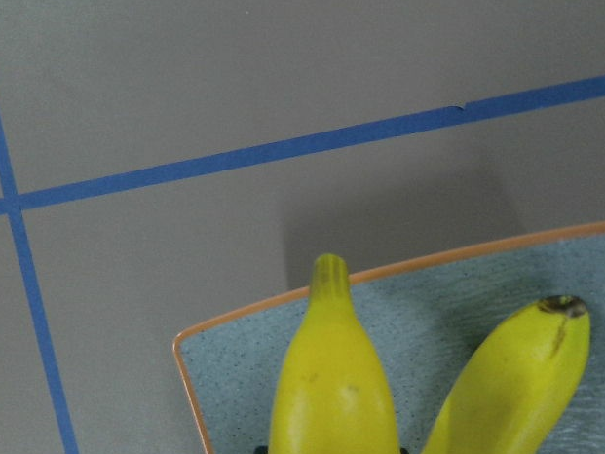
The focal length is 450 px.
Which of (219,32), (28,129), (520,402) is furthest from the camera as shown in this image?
(28,129)

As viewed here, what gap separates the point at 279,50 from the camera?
24.5 centimetres

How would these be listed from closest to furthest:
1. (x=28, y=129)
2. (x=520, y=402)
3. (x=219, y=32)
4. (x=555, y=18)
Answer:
(x=520, y=402) → (x=555, y=18) → (x=219, y=32) → (x=28, y=129)

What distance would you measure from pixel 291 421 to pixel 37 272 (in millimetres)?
226

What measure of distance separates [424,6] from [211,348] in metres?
0.199

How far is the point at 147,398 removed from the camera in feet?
0.937

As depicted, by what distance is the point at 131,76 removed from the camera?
0.260 m

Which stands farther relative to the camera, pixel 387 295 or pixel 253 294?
pixel 253 294

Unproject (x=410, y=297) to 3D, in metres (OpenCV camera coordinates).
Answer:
(0.046, 0.030, 0.194)

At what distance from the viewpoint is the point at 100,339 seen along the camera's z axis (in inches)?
11.23

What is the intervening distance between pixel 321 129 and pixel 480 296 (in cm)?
11.9

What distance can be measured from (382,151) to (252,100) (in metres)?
0.077

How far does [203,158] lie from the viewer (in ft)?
0.851

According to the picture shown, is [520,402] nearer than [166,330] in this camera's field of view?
Yes

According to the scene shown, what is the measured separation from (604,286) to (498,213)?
2.74 inches

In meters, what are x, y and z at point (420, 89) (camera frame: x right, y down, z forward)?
(0.061, -0.072, 0.236)

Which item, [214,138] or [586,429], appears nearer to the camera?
[586,429]

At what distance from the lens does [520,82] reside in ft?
0.749

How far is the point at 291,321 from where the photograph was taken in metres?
0.204

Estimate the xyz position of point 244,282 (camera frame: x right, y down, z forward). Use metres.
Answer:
(-0.034, 0.032, 0.265)

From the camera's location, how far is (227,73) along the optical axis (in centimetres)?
25.1

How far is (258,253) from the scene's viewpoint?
0.858 feet

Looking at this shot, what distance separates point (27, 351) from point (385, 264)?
23.8cm
